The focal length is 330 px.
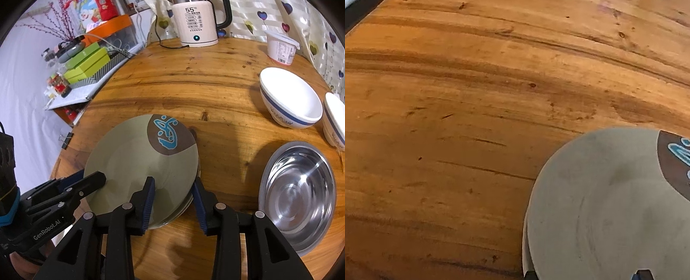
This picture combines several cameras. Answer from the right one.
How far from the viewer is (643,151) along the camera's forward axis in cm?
17.0

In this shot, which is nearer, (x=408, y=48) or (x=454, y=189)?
(x=454, y=189)

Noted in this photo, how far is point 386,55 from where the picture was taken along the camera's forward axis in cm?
25.9

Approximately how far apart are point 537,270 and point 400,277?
0.250 ft

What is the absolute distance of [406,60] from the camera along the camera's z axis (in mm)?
255

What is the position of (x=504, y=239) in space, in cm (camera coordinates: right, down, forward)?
(-0.8, 5.1, 16.2)

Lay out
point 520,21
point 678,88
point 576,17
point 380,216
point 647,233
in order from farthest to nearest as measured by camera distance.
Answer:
1. point 576,17
2. point 520,21
3. point 678,88
4. point 380,216
5. point 647,233

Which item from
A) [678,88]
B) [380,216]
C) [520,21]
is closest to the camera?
[380,216]

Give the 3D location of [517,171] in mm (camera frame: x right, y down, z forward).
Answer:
(0, 18, 193)

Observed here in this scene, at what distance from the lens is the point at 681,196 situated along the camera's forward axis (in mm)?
158

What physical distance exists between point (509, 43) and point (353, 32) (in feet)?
0.52

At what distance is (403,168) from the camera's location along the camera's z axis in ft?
0.61

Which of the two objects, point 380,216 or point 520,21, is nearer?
point 380,216

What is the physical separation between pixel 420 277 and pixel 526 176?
3.31 inches

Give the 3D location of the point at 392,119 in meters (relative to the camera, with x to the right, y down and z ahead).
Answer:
(-0.085, -0.017, 0.210)

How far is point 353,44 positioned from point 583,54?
0.22 metres

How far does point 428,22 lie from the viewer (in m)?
0.30

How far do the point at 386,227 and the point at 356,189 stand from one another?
0.109 feet

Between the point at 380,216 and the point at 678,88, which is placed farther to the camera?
the point at 678,88

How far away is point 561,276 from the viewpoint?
111 millimetres

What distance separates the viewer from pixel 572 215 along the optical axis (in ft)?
0.44

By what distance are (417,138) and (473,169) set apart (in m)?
0.04

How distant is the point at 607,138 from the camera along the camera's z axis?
0.558ft
